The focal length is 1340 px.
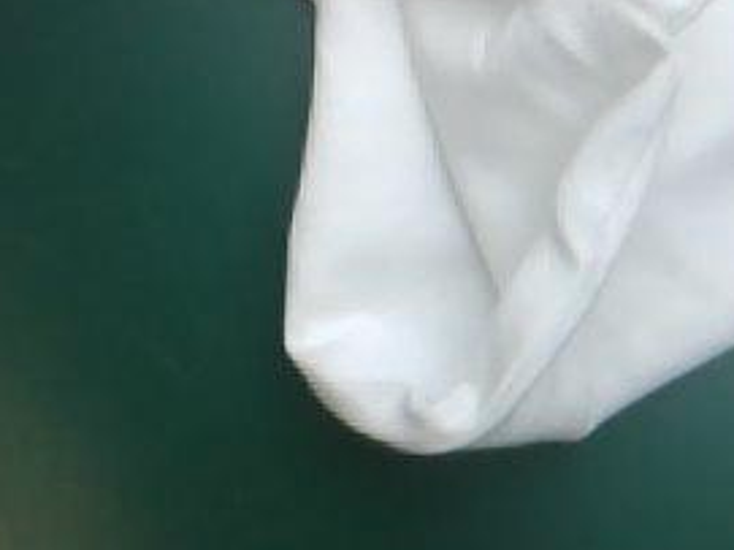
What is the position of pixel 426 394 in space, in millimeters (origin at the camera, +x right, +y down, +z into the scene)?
(10, 21, 230)

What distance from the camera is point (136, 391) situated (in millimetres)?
242

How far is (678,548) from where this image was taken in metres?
0.238

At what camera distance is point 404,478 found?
9.45 inches

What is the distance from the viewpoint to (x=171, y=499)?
0.242m

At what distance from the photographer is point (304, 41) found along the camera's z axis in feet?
0.783

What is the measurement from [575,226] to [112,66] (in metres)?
0.087

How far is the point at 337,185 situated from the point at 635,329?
5.8cm

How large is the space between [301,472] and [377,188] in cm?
5.4

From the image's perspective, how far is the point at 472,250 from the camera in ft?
0.771

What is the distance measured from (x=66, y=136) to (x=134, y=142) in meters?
0.012

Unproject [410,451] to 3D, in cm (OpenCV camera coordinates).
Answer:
(0.7, 3.0, 22.9)

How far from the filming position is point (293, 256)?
23.3cm

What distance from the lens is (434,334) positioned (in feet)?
0.767

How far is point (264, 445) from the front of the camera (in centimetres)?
24.1

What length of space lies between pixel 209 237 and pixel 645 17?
8.5 cm

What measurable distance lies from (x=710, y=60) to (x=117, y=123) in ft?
0.341

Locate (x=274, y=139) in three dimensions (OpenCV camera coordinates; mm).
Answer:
(-16, -24, 239)
